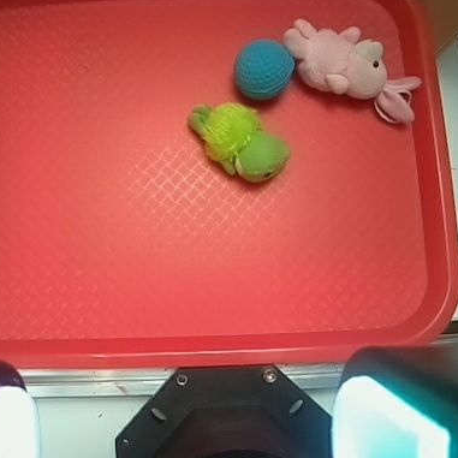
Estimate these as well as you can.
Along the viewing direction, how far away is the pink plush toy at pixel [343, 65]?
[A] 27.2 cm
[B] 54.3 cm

[A]

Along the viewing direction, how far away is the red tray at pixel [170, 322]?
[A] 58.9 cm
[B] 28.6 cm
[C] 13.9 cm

[B]

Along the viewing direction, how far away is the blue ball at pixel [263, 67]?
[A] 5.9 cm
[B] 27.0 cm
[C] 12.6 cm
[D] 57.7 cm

[B]

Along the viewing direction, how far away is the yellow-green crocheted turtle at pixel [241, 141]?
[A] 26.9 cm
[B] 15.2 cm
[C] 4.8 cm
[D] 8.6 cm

[A]

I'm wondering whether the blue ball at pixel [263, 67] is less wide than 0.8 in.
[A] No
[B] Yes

[A]

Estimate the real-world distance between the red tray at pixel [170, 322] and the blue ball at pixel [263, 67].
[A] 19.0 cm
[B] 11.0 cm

[A]

